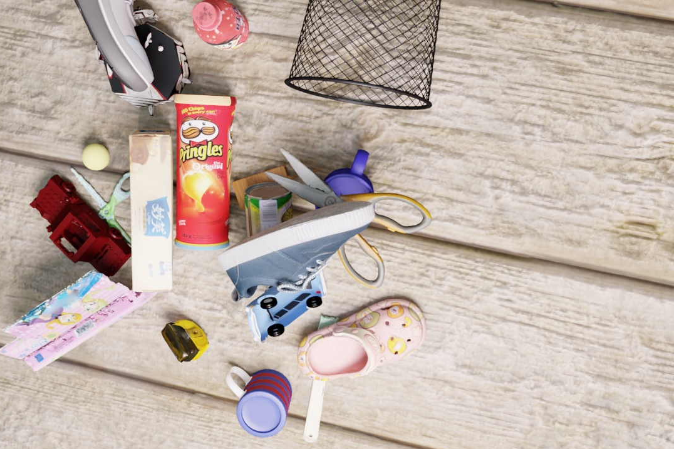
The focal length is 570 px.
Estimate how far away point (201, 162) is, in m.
0.777
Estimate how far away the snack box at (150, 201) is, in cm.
80.3
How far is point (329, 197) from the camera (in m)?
0.739
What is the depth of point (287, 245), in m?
0.685
